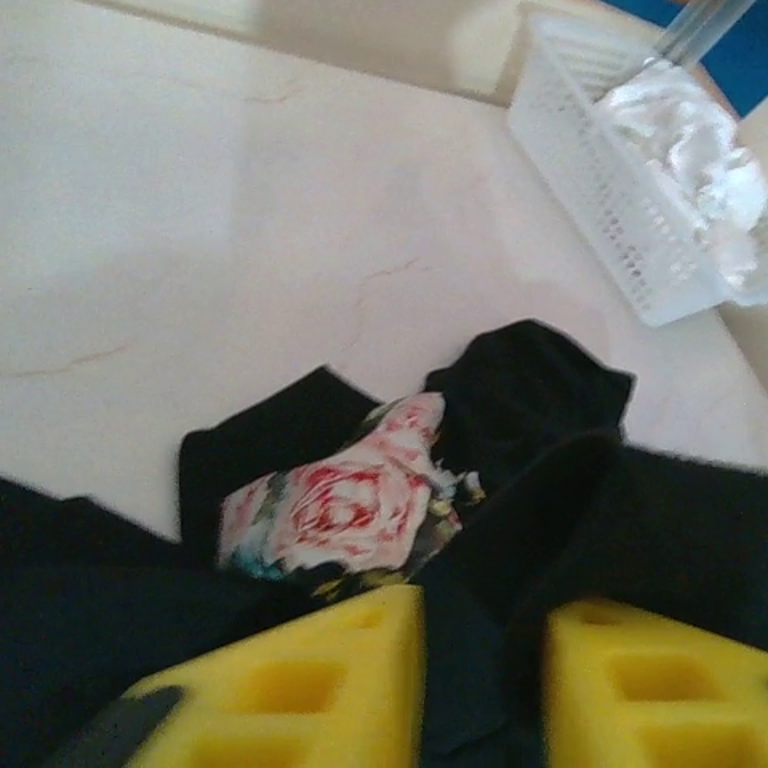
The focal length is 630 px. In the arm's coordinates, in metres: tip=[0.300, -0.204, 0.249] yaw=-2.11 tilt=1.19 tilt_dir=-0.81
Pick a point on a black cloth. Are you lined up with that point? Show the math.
Black cloth: at (50, 608)
Where the gripper would land, going straight down: (480, 617)
Error right in the picture ≈ -0.058 m
Error up in the picture ≈ 0.039 m
Picture right, in the arm's axes = (cos(yaw), sin(yaw)) = (cos(-2.11), sin(-2.11)) = (-0.513, -0.858)
Picture up, in the arm's axes = (-sin(yaw), cos(yaw)) = (0.858, -0.513)
Move = error right * picture right + error up * picture up = -0.058 * (-0.513, -0.858) + 0.039 * (0.858, -0.513) = (0.063, 0.030) m
New position = tip + move = (0.300, -0.204) + (0.063, 0.030) = (0.363, -0.174) m
Distance to move = sqrt(0.063^2 + 0.030^2) = 0.070 m
Lined up (within 0.02 m)? 0.070 >= 0.02, so no
